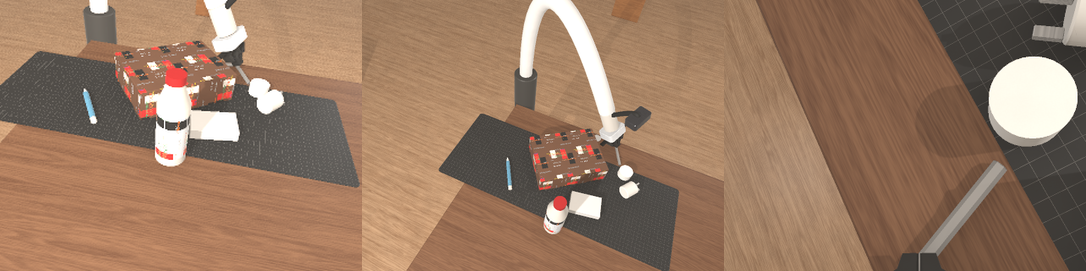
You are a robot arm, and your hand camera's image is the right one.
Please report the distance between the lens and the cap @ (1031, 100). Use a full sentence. Measured from the camera, the cap @ (1031, 100) is 166 mm away.
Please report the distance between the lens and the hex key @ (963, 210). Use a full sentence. Measured from the camera, the hex key @ (963, 210) is 178 mm away.
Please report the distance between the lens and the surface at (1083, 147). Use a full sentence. Measured from the camera, the surface at (1083, 147) is 178 mm away.
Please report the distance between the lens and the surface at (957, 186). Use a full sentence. Measured from the camera, the surface at (957, 186) is 189 mm away.
